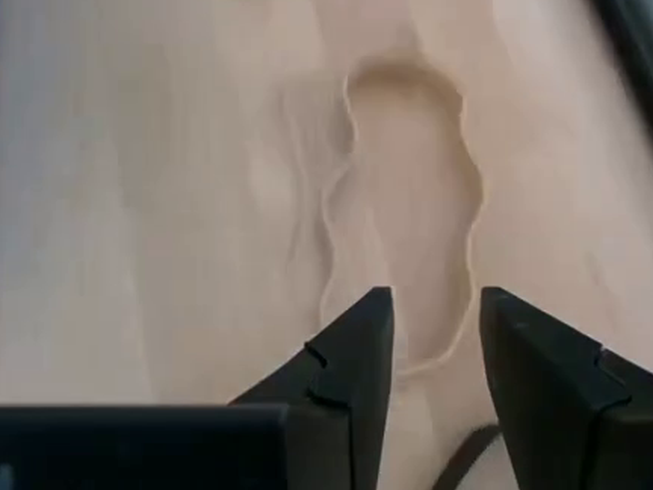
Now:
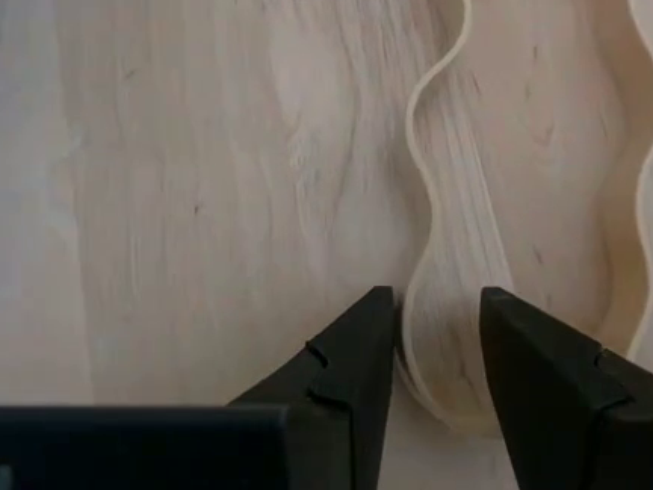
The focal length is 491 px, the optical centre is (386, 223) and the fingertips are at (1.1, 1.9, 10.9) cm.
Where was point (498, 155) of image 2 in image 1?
[385, 226]
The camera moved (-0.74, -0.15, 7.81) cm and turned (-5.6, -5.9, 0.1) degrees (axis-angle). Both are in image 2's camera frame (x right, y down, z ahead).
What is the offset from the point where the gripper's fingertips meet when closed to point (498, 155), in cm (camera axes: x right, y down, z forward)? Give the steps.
Match in image 1: (385, 226)
Lens distortion: small
With the camera's turn undone = (385, 226) rotated by (5.6, 5.9, -0.1) degrees = (436, 178)
Shift in x = 436 - 498 = -62 px
Pixels from centre = 436 - 386 = 50 px
Depth = (focal length * move right - pixels from centre * move ahead) / shift = (491 * (-0.74) - 50 * 7.81) / (-62) = (-363.34 - 390.5) / (-62) = -753.84 / (-62) = 12.2 cm
Right of the camera = (x - centre x) * depth / focal length = (498 - 386) * 12.2 / 491 = 2.8 cm
Down from the camera = (y - centre y) * depth / focal length = (155 - 223) * 12.2 / 491 = -1.7 cm
Offset = (right, down, depth) - fingertips = (2.8, -1.7, 12.2) - (1.1, 1.9, 10.9) = (1.7, -3.6, 1.3) cm
Is that point where the fingertips would close? no
